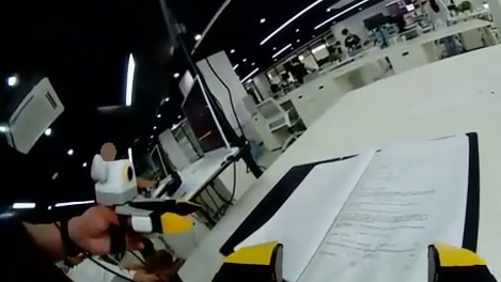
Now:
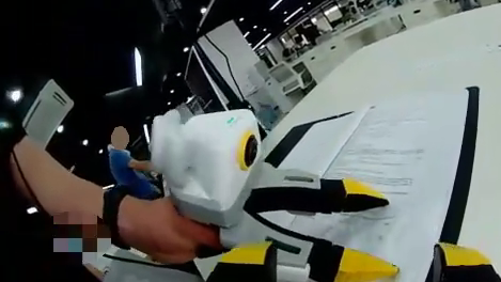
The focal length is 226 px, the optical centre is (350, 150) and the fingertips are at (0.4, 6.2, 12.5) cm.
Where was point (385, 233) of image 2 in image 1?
[411, 263]
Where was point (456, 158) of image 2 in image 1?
[464, 196]
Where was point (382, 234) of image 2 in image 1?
[409, 264]
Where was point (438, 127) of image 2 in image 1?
[445, 170]
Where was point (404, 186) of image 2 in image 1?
[420, 221]
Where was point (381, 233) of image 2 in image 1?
[407, 263]
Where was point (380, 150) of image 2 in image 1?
[393, 192]
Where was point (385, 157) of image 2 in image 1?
[398, 198]
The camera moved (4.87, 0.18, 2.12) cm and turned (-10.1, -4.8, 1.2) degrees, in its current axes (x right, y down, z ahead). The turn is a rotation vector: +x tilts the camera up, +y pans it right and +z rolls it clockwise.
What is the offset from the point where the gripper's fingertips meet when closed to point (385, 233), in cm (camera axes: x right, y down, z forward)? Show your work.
In image 1: (411, 263)
Lens distortion: too large to triangulate
Depth ~ 19.2 cm
Right of the camera ~ 3.1 cm
Down from the camera ~ 7.4 cm
From the fingertips = (right, down, depth) - fingertips = (3.1, 7.4, 19.2) - (0.4, 6.2, 12.5) = (2.7, 1.2, 6.7) cm
Would closing now pinch that exact spot? no
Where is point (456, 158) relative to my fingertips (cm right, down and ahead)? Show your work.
In image 1: (464, 196)
Lens distortion: too large to triangulate
Depth ~ 21.7 cm
Right of the camera ~ 11.0 cm
Down from the camera ~ 0.8 cm
From the fingertips = (right, down, depth) - fingertips = (11.0, 0.8, 21.7) - (0.4, 6.2, 12.5) = (10.6, -5.4, 9.2) cm
Would closing now pinch that exact spot? no
